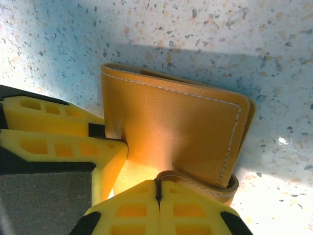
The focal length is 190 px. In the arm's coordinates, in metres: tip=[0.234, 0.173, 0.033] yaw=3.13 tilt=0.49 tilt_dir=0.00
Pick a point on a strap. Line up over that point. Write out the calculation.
Strap: pixel (195, 183)
Going straight down, the gripper lands at: (169, 176)
Gap right in the image ≈ 0.015 m
Gap up in the image ≈ 0.004 m
Image right, in the arm's axes = (cos(yaw), sin(yaw)) = (cos(3.13), sin(3.13)) = (-1.000, 0.012)
Image up, in the arm's axes = (-sin(yaw), cos(yaw)) = (-0.012, -1.000)
Move = gap right * image right + gap up * image up = 0.015 * (-1.000, 0.012) + 0.004 * (-0.012, -1.000) = (-0.015, -0.004) m
Goal = tip + move = (0.234, 0.173) + (-0.015, -0.004) = (0.219, 0.169) m
Length of the move = sqrt((-0.015)^2 + (-0.004)^2) = 0.016 m
Lined up before the move (within 0.02 m)? 0.016 < 0.02, so yes
